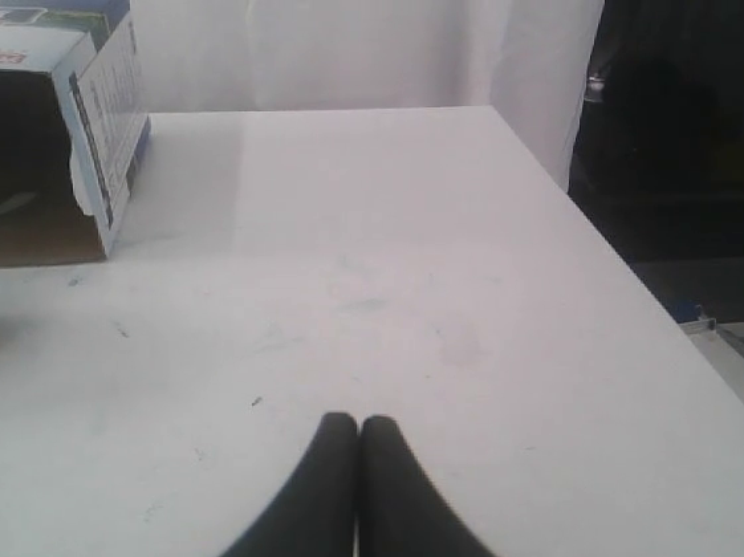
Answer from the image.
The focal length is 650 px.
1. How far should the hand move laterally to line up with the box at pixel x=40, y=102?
Left 0.187 meters
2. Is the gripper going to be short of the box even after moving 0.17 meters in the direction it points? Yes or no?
Yes
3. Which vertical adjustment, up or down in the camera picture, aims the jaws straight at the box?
Up
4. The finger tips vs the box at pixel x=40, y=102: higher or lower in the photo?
Lower
